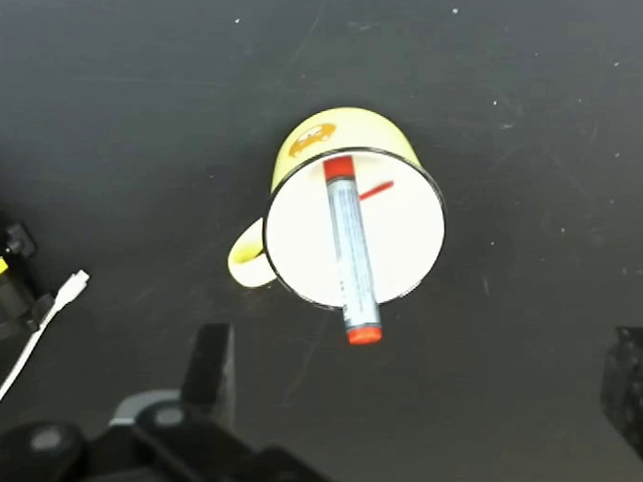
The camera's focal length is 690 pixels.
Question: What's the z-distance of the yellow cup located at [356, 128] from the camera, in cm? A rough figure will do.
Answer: Approximately 38 cm.

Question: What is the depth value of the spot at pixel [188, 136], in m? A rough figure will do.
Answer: The depth is 0.42 m.

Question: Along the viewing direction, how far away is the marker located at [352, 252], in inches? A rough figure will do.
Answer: I'd estimate 15 in.

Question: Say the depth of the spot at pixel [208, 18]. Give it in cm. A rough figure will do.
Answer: I'd say 39 cm.

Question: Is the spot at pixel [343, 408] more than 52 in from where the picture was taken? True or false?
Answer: False.

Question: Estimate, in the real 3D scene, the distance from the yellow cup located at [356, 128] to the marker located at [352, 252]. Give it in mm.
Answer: 67 mm

